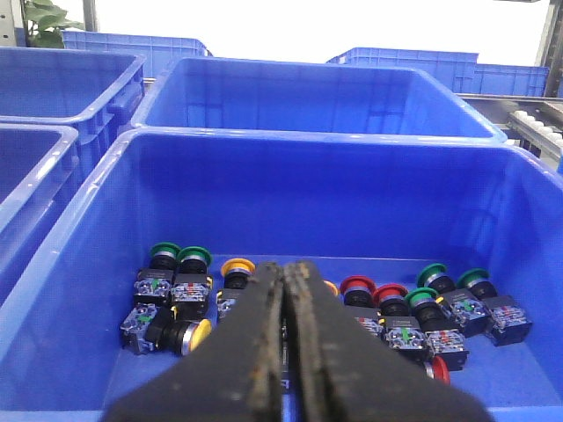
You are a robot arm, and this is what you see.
1. I'd like the distance from the camera to the spot at pixel (366, 351). Tell me briefly.
Looks like 0.071 meters.
2. As seen in the photo, which lies farther from the camera: the spot at pixel (69, 345) or the spot at pixel (354, 281)? Tell me briefly.
The spot at pixel (354, 281) is farther.
3. In terms of distance to the camera, which is greater: the spot at pixel (408, 83) or the spot at pixel (393, 145)? Tell me briefly.
The spot at pixel (408, 83), it's more distant.
4. Is the spot at pixel (32, 87) further away from the camera than the spot at pixel (74, 363)? (Y/N)
Y
